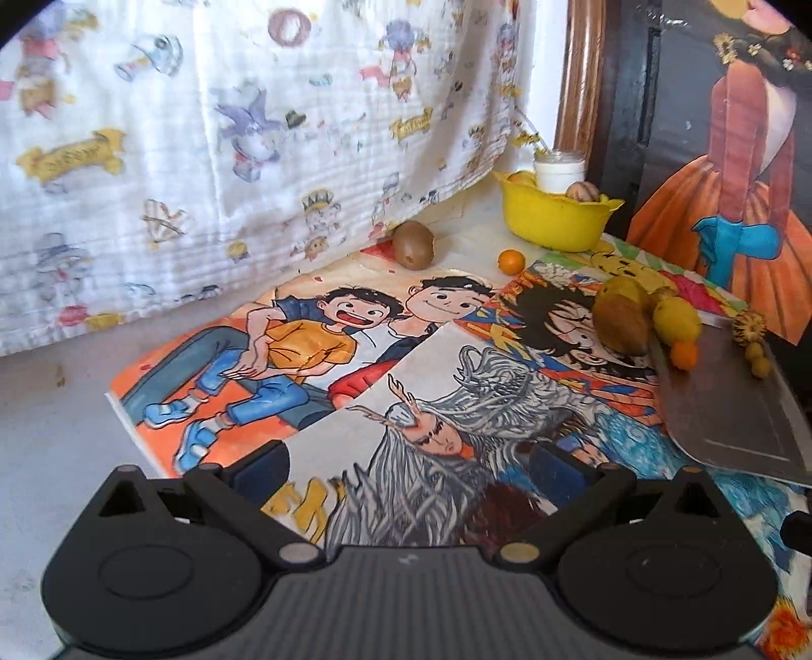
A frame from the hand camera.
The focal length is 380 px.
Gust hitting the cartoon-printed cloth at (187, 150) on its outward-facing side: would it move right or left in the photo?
Right
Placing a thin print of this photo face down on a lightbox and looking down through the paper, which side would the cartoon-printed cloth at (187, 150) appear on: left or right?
Right
